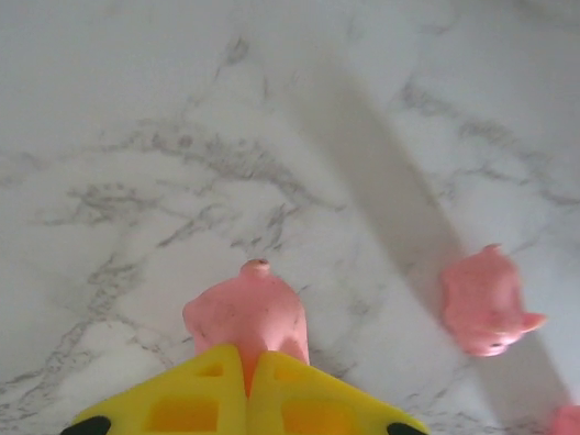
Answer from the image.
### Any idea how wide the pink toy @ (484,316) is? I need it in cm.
I'd estimate 3.5 cm.

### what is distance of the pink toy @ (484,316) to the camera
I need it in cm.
About 17.9 cm.

